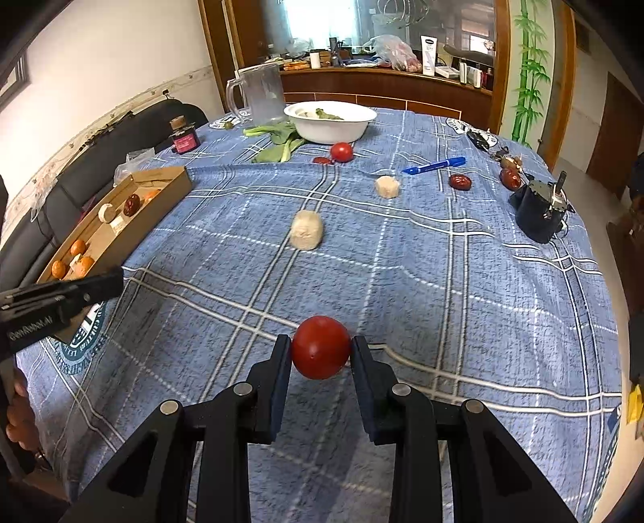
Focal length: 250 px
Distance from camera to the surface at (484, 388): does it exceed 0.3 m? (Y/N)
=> N
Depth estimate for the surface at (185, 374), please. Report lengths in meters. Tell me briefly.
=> Around 0.158 m.
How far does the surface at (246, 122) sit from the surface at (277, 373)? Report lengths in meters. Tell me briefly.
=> Around 0.627 m, point to point.
